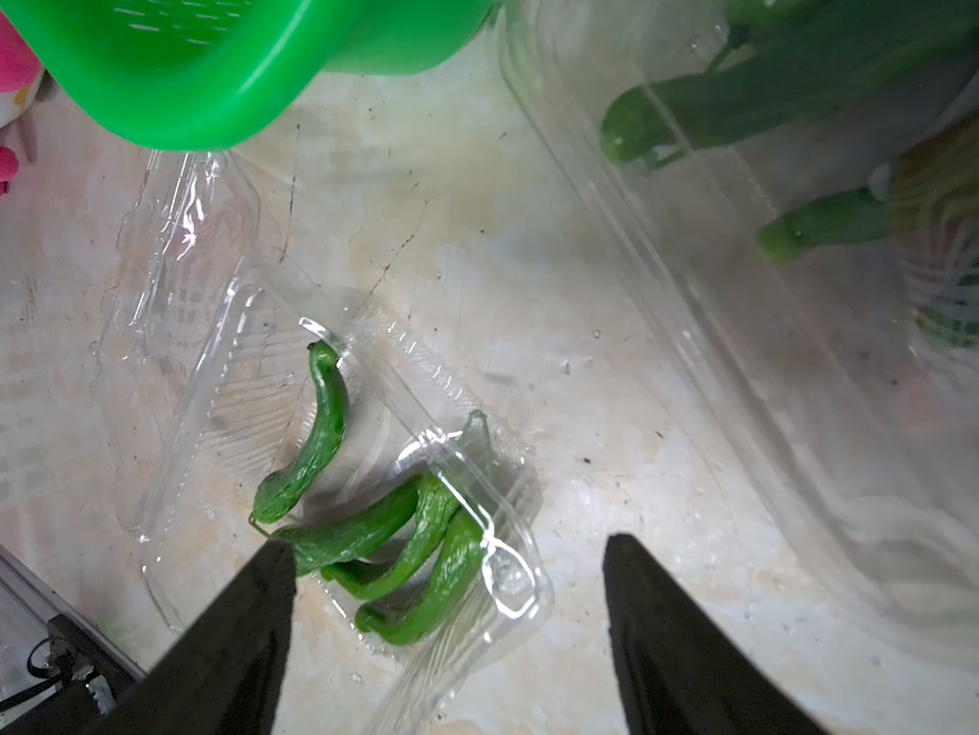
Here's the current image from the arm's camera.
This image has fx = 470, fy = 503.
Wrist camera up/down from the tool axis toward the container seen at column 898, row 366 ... up
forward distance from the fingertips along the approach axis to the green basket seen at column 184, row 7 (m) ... 0.100
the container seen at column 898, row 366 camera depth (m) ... 0.117
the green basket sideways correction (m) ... left 0.078
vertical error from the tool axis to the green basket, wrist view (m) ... up 0.101
